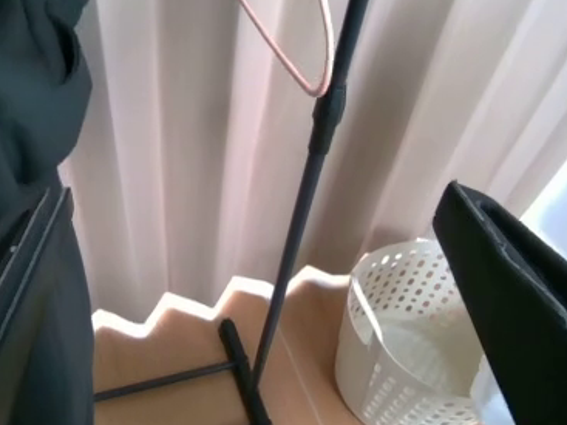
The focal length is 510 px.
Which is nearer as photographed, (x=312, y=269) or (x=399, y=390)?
(x=399, y=390)

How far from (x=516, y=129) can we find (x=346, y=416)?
0.778 meters

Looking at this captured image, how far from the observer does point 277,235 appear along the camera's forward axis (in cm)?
128.2

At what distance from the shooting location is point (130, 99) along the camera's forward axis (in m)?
0.842

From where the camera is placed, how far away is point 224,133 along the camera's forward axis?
95.6cm

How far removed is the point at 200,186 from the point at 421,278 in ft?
1.948

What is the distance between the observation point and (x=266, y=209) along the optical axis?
3.965 ft

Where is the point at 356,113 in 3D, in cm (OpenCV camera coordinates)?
(14.2, -20.1, 105.3)

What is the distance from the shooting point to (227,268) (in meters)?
1.312

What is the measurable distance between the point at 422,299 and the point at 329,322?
0.249 meters

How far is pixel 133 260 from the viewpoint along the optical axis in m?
1.095

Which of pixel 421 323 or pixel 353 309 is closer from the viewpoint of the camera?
pixel 353 309

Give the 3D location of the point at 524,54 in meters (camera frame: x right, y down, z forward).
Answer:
(0.472, -0.313, 1.076)

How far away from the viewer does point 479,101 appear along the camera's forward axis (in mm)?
1135

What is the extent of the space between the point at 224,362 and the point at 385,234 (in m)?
0.554

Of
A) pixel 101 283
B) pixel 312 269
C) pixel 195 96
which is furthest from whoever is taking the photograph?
pixel 312 269

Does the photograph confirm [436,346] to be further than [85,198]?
Yes

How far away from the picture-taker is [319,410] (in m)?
1.204

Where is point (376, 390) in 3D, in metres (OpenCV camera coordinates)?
(0.187, 0.367, 1.058)

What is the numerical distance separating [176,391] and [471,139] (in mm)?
909

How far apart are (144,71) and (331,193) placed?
21.93 inches

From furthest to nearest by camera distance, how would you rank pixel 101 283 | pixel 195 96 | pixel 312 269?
pixel 312 269 → pixel 101 283 → pixel 195 96

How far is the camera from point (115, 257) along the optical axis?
3.543 ft
